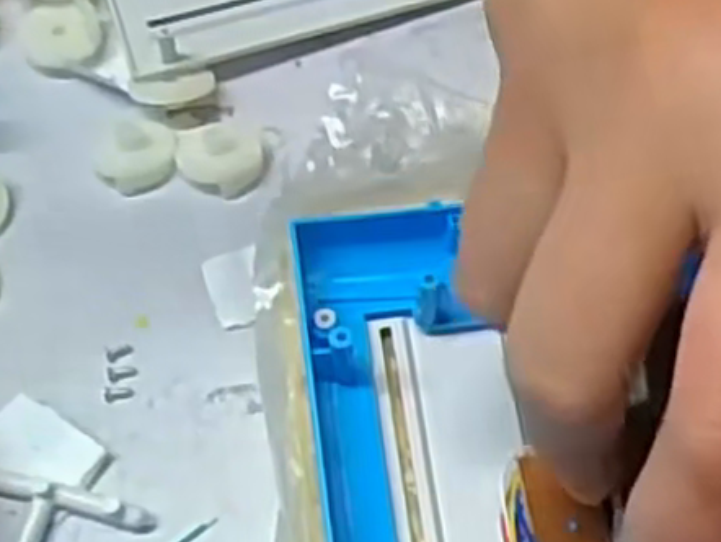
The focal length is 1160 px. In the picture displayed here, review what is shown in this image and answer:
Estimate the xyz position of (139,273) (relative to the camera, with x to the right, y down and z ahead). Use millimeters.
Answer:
(-56, 1, 299)

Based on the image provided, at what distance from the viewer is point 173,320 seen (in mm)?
293

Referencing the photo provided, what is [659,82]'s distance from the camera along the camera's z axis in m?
0.160

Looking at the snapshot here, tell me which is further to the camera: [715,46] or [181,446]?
[181,446]

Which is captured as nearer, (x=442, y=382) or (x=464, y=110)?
(x=442, y=382)

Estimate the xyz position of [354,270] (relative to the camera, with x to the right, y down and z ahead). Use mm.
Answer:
(-1, 0, 257)

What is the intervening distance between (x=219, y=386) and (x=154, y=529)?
0.039 m

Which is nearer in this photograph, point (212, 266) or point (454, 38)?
point (212, 266)

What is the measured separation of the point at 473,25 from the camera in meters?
0.347

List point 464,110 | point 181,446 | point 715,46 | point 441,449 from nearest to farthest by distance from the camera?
point 715,46 < point 441,449 < point 181,446 < point 464,110

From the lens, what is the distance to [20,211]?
0.311 m

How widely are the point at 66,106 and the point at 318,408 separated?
5.32 inches

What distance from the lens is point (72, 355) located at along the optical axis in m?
0.287

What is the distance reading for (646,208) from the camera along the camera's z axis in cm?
16.2

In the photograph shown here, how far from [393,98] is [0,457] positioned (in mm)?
131

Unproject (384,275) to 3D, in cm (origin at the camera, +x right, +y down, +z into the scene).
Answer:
(0.5, 0.1, 25.8)

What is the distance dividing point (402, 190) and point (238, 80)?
0.253 feet

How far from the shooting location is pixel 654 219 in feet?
0.531

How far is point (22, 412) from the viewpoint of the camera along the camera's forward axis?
0.274 meters

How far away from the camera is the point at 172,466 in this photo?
0.273 metres

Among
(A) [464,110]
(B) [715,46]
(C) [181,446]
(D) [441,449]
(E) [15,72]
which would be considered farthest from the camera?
(E) [15,72]

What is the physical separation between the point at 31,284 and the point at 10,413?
0.039 metres

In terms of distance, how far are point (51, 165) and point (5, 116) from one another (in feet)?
0.080
